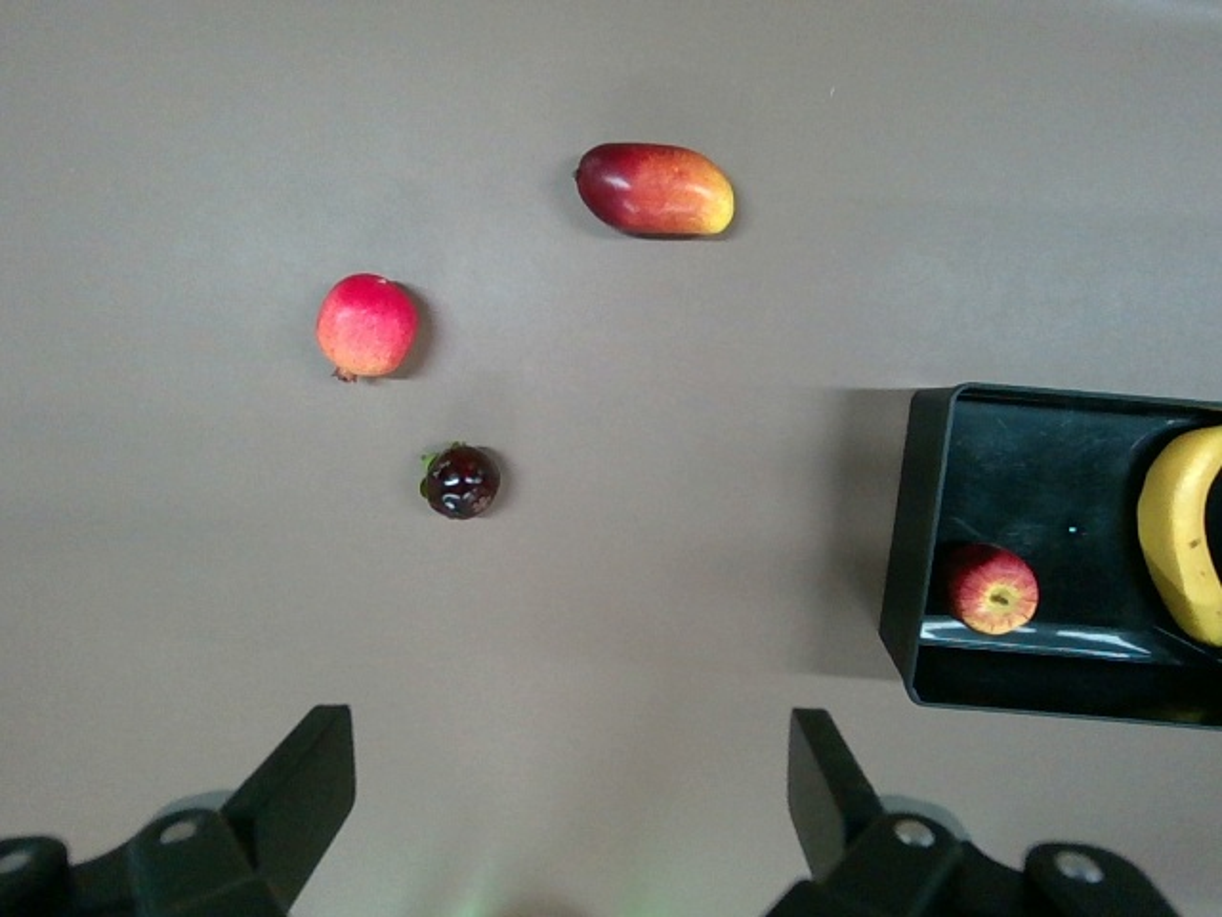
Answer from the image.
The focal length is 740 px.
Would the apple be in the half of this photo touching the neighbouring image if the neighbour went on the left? No
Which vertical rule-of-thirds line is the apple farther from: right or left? Left
